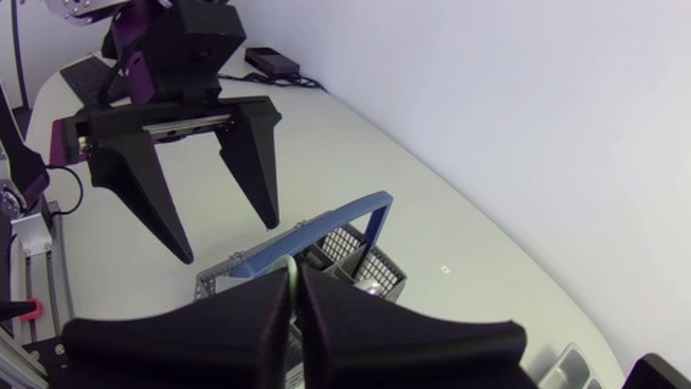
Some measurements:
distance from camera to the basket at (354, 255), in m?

approximately 0.428 meters

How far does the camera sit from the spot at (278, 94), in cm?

approximately 103.6 centimeters

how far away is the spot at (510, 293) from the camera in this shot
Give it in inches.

approximately 24.0 inches

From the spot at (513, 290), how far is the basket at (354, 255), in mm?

approximately 417 millimeters

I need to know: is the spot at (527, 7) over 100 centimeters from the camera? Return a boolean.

false

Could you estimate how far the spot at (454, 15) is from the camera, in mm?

approximately 727 millimeters

